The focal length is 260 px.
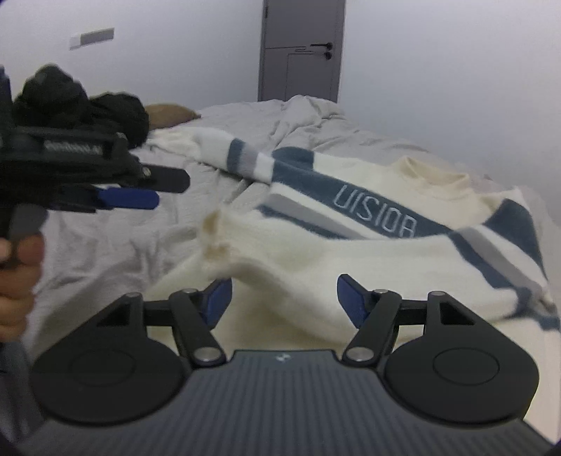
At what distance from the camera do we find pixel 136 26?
4.304 feet

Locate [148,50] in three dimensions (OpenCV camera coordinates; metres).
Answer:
(-1.044, -1.281, 1.469)

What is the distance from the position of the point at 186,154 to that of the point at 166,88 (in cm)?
154.8

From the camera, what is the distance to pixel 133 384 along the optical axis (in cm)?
4.1

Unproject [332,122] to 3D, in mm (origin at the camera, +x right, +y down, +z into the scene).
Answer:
(160, -336, 854)

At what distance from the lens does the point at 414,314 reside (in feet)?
0.270

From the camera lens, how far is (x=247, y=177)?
1.521 ft

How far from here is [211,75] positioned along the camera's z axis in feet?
5.972

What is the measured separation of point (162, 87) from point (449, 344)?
2.168 m

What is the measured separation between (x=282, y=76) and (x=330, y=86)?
527mm

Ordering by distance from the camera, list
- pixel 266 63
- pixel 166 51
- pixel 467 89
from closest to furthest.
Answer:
pixel 467 89 → pixel 166 51 → pixel 266 63

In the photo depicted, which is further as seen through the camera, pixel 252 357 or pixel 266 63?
pixel 266 63

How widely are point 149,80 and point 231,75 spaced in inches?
26.86

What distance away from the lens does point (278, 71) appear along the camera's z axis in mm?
1842

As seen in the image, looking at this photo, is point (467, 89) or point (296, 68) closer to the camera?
point (467, 89)

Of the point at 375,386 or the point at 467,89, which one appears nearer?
the point at 375,386

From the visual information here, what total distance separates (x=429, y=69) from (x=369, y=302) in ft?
4.281

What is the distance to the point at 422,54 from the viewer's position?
0.947m

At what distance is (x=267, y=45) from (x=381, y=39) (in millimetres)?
1133

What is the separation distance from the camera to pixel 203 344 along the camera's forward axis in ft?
0.198

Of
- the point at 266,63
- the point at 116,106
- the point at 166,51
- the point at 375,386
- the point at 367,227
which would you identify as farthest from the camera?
the point at 266,63

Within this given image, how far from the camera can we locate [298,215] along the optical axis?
1.213ft

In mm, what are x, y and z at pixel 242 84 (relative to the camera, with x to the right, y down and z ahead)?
(-372, -1147, 1991)
